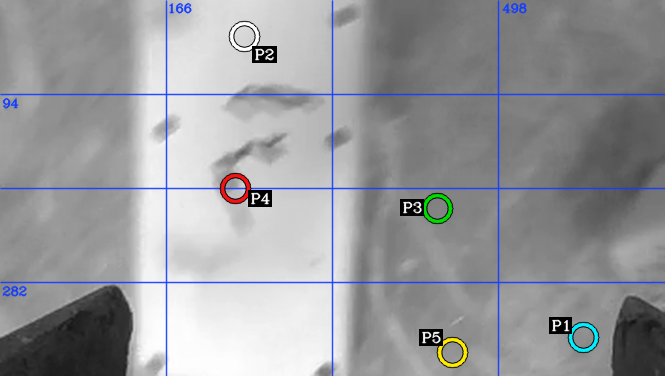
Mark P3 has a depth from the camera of 31.8 centimetres.
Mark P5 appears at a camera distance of 32.6 centimetres.
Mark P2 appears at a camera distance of 28.0 centimetres.
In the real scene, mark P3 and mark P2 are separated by 10.0 centimetres, point to point.
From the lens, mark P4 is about 28.8 centimetres away.
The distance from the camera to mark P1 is 32.3 centimetres.
